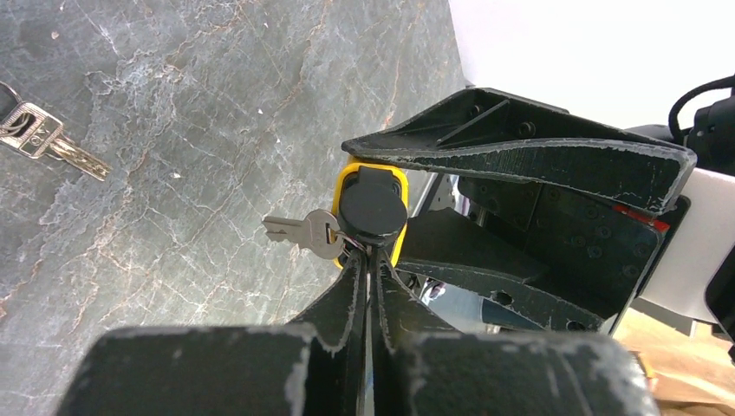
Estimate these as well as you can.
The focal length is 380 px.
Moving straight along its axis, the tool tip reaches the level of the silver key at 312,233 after one centimetre.
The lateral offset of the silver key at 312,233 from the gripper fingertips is two centimetres to the left.
